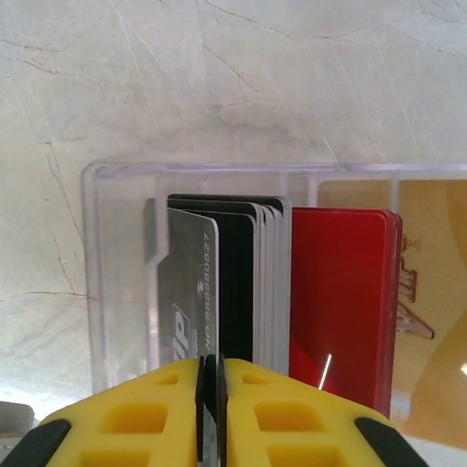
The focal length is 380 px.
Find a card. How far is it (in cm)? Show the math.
Pixel: (460, 223)
Edge pixels: (453, 445), (458, 180)
Size in pixels = sqrt((458 - 453)^2 + (445 - 180)^2) = 265 px
Actual size: about 8.4 cm
Depth = focal length * actual size / size in pixels = 380 * 8.4 / 265 = 12.0 cm
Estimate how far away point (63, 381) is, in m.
0.142
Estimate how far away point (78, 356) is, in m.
0.142
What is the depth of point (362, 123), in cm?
17.1
